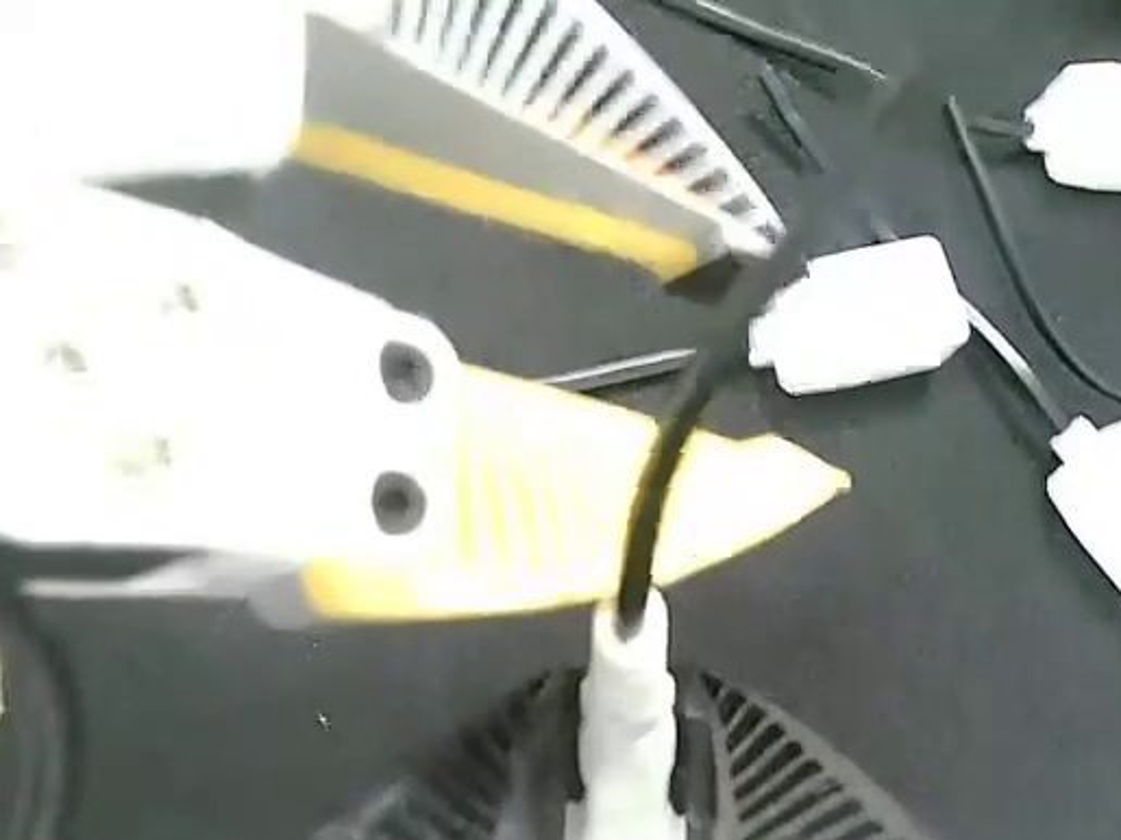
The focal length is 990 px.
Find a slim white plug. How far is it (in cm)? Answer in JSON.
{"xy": [623, 795], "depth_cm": 12.2}
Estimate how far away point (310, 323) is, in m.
0.08
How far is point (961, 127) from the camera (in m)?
0.28
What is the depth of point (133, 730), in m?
0.20
